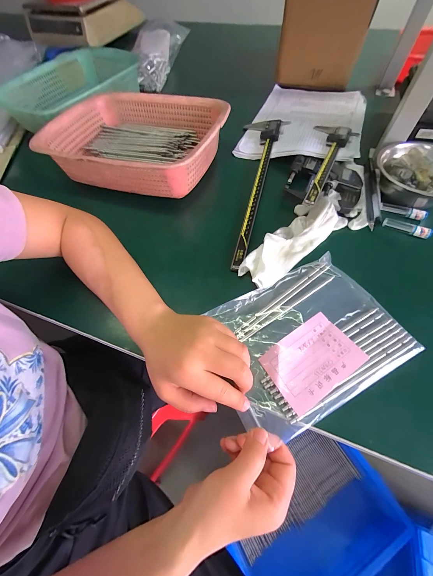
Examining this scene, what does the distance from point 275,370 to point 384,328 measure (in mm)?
133

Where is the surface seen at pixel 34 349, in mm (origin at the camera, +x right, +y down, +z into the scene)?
(-200, 68, 255)

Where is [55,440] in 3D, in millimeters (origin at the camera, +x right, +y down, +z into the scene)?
(-208, 198, 301)

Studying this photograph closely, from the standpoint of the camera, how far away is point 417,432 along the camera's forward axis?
24.1 centimetres

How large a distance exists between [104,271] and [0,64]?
0.863 meters

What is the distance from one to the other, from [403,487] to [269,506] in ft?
3.090

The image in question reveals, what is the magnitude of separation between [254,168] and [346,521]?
0.930m

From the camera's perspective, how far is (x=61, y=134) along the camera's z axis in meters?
0.394

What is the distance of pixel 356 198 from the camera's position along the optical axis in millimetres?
356

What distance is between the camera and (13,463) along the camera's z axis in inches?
7.90

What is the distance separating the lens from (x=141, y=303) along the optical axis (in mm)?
251

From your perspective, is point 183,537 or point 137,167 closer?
point 183,537

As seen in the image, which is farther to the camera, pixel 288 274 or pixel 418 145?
pixel 418 145

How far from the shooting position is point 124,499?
14.14 inches

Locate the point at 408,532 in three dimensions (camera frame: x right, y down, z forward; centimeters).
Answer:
(43.1, 55.1, 52.2)

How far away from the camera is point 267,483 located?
0.650ft

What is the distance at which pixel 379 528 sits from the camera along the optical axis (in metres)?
0.568

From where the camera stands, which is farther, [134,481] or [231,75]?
[231,75]

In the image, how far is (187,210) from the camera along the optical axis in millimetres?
391

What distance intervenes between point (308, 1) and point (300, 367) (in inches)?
27.64

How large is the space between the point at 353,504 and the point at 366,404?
651 mm

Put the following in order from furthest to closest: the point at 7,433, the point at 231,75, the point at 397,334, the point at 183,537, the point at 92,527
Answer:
the point at 231,75 → the point at 92,527 → the point at 397,334 → the point at 7,433 → the point at 183,537

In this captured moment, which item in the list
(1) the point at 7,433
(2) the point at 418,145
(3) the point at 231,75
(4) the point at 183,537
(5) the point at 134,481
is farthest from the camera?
(3) the point at 231,75
